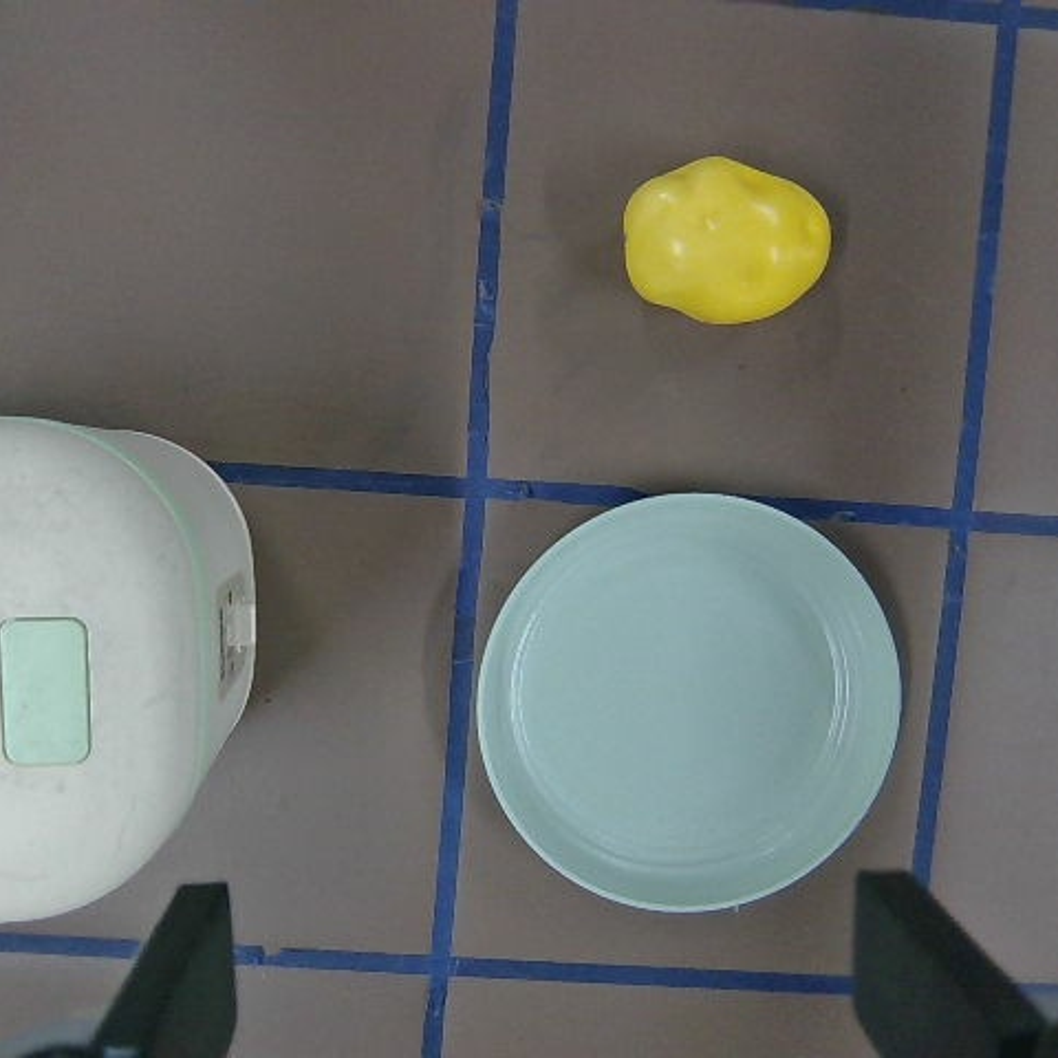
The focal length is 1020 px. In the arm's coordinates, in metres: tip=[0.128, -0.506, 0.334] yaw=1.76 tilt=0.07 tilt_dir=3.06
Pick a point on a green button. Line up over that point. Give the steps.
Green button: pixel (42, 649)
Where the gripper would land: (475, 630)
Gap right in the picture ≈ -0.135 m
Gap up in the picture ≈ 0.021 m
Picture right, in the arm's axes = (cos(yaw), sin(yaw)) = (cos(1.76), sin(1.76)) = (-0.188, 0.982)
Picture up, in the arm's axes = (-sin(yaw), cos(yaw)) = (-0.982, -0.188)
Move = gap right · picture right + gap up · picture up = -0.135 · (-0.188, 0.982) + 0.021 · (-0.982, -0.188) = (0.005, -0.137) m
New position = tip + move = (0.128, -0.506) + (0.005, -0.137) = (0.133, -0.643) m
Length of the move = √(0.005² + (-0.137)²) = 0.137 m
Lined up before moving (within 0.02 m)? 0.137 ≥ 0.02, so no
